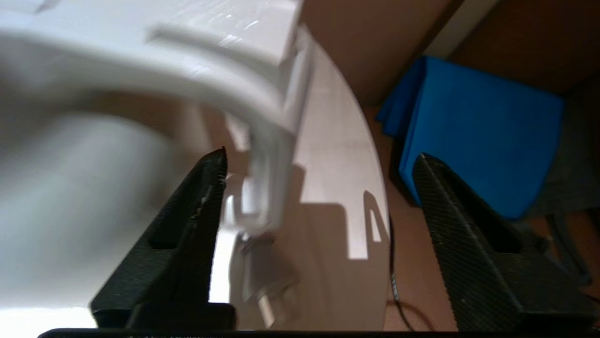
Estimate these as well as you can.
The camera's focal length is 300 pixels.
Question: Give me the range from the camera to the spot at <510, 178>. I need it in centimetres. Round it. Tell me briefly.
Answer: The camera is separated from the spot at <510, 178> by 54 cm.

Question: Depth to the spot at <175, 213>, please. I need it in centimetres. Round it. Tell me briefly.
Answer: The camera is separated from the spot at <175, 213> by 8 cm.

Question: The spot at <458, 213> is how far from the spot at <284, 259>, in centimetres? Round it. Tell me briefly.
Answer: Taking depth into account, the spot at <284, 259> and the spot at <458, 213> are 15 cm apart.

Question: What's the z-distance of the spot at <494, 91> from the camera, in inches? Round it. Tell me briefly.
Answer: The spot at <494, 91> sits 21 in from the camera.

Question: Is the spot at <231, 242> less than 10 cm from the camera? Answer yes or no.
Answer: No

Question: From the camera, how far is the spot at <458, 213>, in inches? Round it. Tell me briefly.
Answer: The spot at <458, 213> lies at roughly 3 in from the camera.

